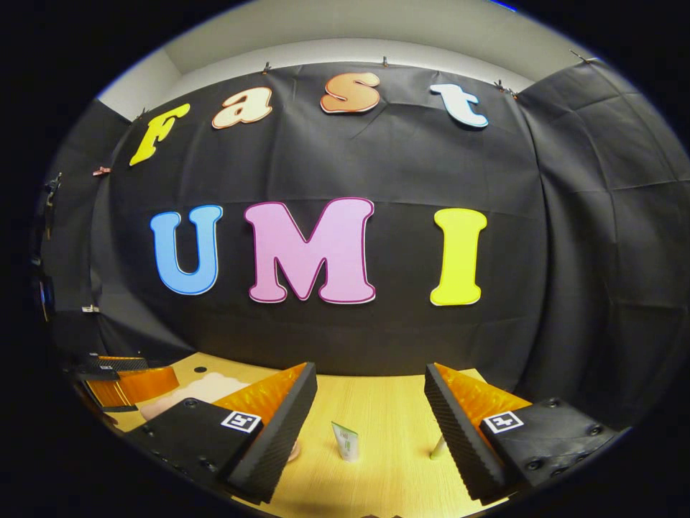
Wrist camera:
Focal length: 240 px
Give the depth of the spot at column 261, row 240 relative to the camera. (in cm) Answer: 59.7 centimetres.
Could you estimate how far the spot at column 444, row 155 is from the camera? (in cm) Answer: 57.1 centimetres.
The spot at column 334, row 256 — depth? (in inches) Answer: 23.3 inches.
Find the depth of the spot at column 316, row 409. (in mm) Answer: 500 millimetres.
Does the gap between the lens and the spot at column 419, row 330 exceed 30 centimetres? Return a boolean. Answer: True
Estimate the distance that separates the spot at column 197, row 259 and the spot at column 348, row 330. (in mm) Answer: 525 millimetres.
